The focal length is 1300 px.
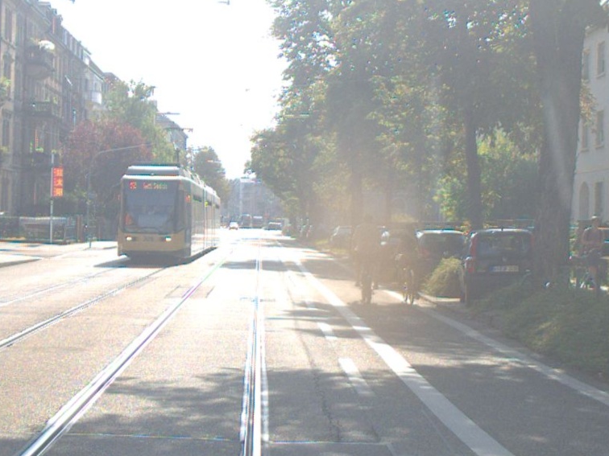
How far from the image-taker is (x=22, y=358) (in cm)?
1416

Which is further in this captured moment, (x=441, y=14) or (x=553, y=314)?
(x=441, y=14)

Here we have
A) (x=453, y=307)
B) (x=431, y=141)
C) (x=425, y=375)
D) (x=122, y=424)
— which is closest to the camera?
(x=122, y=424)

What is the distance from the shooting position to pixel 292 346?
16.5 meters

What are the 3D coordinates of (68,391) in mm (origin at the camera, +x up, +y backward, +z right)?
(-1414, -11681, -2138)

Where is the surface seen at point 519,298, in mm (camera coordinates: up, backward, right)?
(-1203, -23658, 3844)

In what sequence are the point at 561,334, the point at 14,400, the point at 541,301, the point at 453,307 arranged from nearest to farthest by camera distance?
the point at 14,400 < the point at 561,334 < the point at 541,301 < the point at 453,307

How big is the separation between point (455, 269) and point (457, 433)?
21.3 metres

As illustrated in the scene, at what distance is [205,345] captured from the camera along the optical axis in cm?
1643

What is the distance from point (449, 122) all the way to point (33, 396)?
24.1 metres

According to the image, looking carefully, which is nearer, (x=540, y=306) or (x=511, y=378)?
(x=511, y=378)

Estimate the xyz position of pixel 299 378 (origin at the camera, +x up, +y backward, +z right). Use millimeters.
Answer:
(-1424, -12983, -55)

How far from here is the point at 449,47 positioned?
29.5m

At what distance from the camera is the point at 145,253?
4473 cm

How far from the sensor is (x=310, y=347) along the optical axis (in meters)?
16.5

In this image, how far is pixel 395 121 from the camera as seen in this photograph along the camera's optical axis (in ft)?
136

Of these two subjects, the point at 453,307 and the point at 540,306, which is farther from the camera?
the point at 453,307

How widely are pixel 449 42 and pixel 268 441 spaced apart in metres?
21.2

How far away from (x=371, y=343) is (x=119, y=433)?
808cm

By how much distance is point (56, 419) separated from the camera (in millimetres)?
10048

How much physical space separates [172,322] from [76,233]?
193 ft

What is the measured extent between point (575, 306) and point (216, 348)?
4884 mm

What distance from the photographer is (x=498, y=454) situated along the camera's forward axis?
908 centimetres
